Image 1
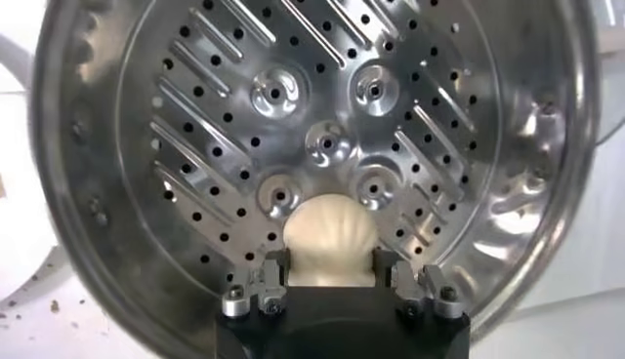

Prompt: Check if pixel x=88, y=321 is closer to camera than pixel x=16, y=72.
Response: No.

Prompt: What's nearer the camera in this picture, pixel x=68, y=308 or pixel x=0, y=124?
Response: Pixel x=0, y=124.

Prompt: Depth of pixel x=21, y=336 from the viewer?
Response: 36.3 cm.

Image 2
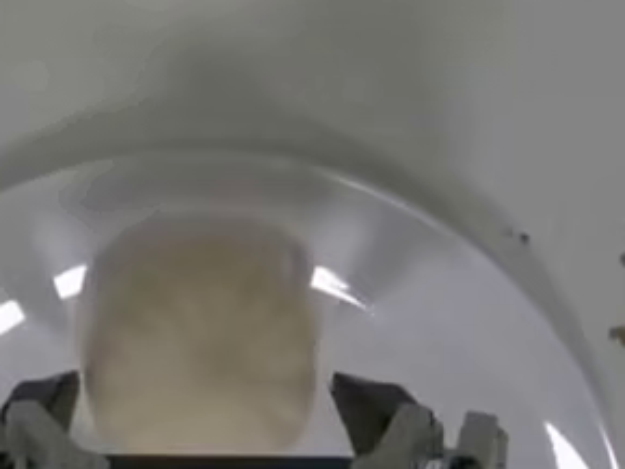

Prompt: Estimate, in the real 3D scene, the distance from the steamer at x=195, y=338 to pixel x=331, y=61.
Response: 11.2 cm.

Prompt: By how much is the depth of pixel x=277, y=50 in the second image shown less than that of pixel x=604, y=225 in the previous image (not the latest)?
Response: 22.6 cm.

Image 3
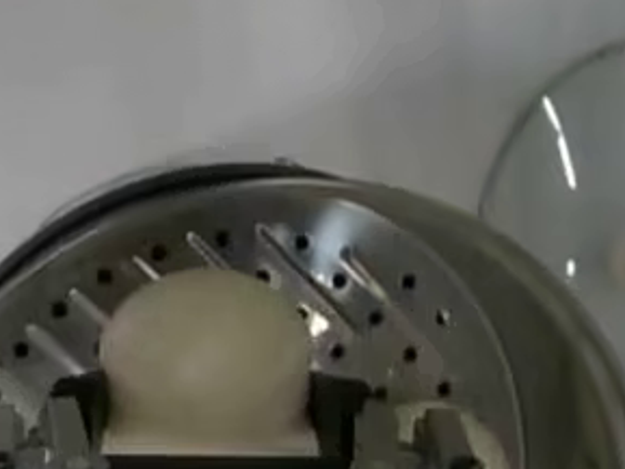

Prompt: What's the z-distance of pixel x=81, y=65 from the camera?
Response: 41.2 cm.

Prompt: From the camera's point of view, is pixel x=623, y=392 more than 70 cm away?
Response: No.

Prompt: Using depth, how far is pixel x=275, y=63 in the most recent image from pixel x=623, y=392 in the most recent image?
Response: 27.5 cm.

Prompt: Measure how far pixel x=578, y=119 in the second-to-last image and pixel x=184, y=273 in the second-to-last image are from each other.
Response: 16.2 cm.

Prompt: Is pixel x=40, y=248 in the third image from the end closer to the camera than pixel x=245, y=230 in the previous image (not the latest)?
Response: No.

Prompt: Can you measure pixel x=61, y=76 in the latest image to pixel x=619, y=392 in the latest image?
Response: 32.7 cm.

